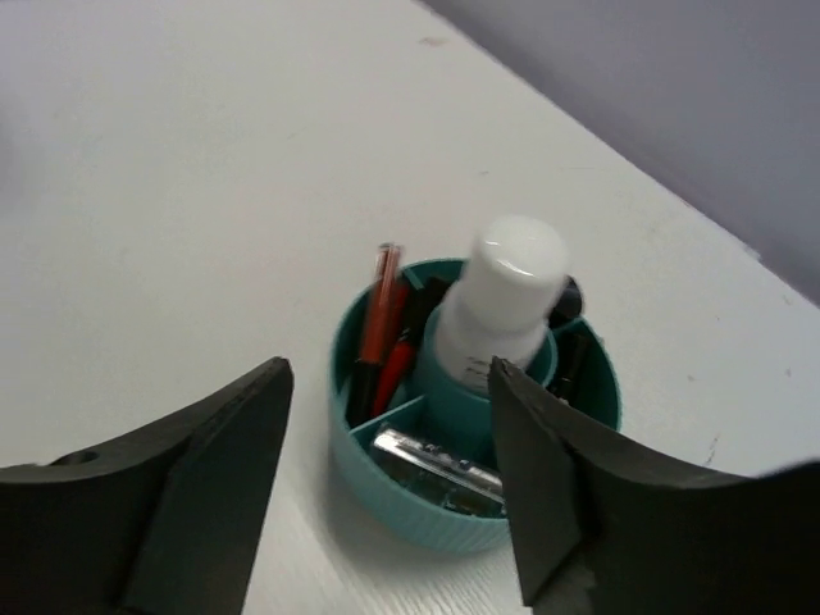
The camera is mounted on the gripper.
Q1. If you reflected this image in a mirror held along its bottom edge, would the reflection show the red stick at (382, 308) to the left or right of the bottle at (513, 288)?
A1. Left

Q2. If a scanner bar swept this photo starting at its right side, which would it pass over sooner, the red stick at (382, 308) or the bottle at (513, 288)?
A2. The bottle

Q3. Which of the cup at (423, 513) or the red stick at (382, 308) has the larger y coordinate if y increases downward in the image?
A3. The cup

Q4. Would it be incorrect to say the bottle at (513, 288) sits farther from the lens than the red stick at (382, 308)?
A4. Yes

